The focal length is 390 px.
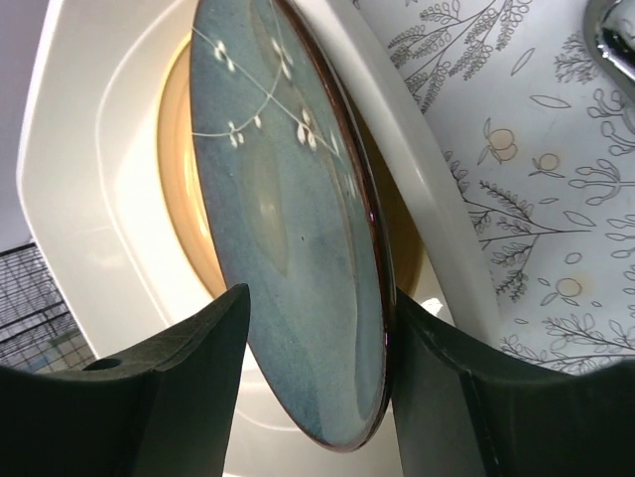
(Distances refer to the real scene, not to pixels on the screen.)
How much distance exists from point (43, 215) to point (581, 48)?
0.388m

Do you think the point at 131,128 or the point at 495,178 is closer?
the point at 495,178

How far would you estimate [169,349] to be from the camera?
8.4 cm

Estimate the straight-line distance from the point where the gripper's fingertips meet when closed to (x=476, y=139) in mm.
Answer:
96

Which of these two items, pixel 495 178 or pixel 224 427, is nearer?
pixel 224 427

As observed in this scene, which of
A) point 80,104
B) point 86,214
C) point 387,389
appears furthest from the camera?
point 86,214

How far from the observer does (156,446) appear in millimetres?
66

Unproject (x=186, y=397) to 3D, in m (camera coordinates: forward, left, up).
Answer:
(0.077, 0.026, -0.031)

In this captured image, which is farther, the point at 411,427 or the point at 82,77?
the point at 82,77

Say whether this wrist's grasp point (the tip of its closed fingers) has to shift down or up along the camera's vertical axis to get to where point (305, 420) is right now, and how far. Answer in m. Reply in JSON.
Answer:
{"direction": "down", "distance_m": 0.064}

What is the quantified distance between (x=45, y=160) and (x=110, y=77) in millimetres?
100

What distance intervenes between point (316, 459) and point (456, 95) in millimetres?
203

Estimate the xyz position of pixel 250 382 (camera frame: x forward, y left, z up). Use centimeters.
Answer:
(31.3, 5.4, -11.2)

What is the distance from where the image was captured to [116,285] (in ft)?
1.224

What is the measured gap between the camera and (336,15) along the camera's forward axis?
0.105 metres

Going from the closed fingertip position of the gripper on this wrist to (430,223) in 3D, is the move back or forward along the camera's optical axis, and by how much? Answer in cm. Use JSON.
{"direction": "back", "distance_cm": 4.1}

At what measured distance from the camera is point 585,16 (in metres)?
0.129

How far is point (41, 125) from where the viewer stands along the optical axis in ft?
0.835

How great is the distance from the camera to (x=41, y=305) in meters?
0.452

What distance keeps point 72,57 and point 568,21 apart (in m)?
0.238

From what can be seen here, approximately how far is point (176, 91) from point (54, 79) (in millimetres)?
67

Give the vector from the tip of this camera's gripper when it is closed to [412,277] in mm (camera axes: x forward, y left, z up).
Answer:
(42, -48, 2)

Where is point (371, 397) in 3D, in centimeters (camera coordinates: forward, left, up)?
(13.1, -1.8, -5.2)

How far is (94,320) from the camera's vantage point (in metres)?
0.358

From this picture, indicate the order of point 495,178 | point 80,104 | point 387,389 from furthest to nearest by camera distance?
point 80,104
point 495,178
point 387,389

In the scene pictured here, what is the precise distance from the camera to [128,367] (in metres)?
0.070

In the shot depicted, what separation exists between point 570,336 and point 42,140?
13.37 inches
